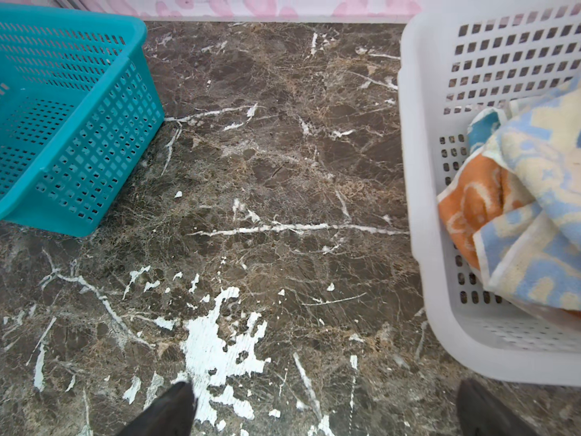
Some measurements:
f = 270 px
Question: Is the white basket located at x=480, y=57 still farther away than 18 centimetres along the line the tool tip is pointing? (yes/no)
Answer: yes

Question: How far is the white basket located at x=480, y=57 displaced sideways from the gripper fingers? Use cm. Digits only. Count left as positive.
Answer: -14.4

Question: Teleop check: in the wrist view, should I jog up or down to line up with the white basket located at x=480, y=57, and how far? Use cm. Digits only. Count up as positive.
Answer: 11.7

